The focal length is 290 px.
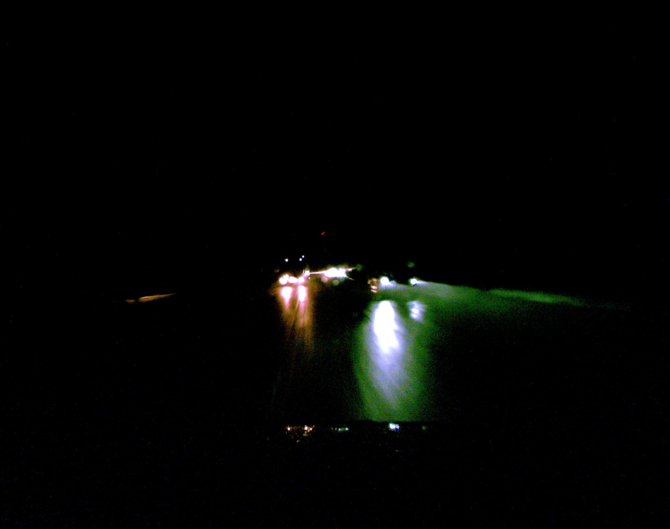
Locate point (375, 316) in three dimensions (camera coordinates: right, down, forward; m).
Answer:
(1.48, 1.95, 11.00)

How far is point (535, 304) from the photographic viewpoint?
11237mm

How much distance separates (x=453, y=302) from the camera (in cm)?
1518

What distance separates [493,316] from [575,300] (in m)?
2.26

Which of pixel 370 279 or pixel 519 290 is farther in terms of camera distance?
pixel 370 279

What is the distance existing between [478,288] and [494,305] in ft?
5.03

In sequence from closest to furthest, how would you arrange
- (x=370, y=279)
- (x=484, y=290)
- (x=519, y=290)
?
(x=519, y=290) → (x=484, y=290) → (x=370, y=279)

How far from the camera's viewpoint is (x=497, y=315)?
10.9 m

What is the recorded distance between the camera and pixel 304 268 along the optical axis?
124 feet

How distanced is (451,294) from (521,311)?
553cm

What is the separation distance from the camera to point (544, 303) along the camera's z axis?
10.8 metres

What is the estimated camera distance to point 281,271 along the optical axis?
51.6 metres

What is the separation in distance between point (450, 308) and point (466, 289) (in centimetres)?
358

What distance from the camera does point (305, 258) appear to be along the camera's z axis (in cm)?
4131

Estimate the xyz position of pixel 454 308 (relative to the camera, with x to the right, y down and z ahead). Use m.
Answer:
(5.16, 1.91, 13.01)

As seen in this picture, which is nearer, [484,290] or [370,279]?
[484,290]

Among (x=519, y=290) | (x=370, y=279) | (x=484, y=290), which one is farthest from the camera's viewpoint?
(x=370, y=279)

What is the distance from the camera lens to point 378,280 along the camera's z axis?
66.9 ft

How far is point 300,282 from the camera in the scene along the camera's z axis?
37.4 m

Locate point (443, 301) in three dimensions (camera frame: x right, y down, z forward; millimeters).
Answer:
(5770, 2006, 16089)

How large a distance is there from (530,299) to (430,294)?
8.92 m

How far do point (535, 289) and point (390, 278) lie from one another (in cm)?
982
